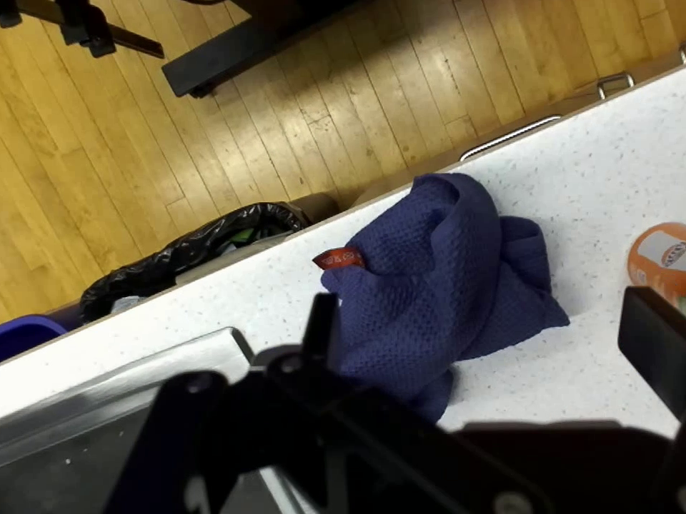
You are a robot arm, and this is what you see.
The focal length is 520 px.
deeper object, the towel at x=436, y=285 vs pixel x=563, y=86 = Pixel x=563, y=86
sensor-to-pixel x=169, y=68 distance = 115.7 cm
pixel x=239, y=33 z-depth = 110.2 cm
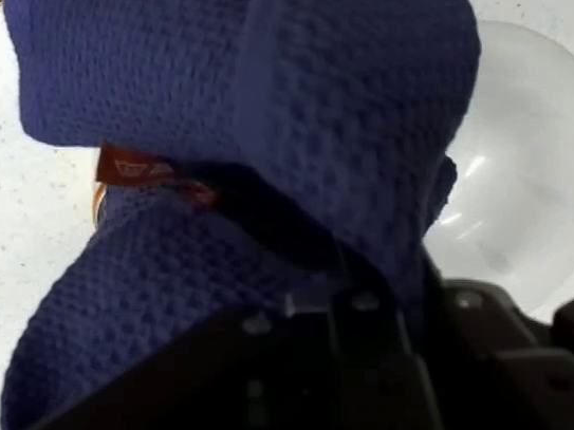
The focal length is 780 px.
deeper object, pixel x=339, y=225 vs pixel x=547, y=2 = Pixel x=547, y=2
sensor-to-pixel x=170, y=375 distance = 10.8 cm
pixel x=387, y=182 z-depth = 12.5 cm
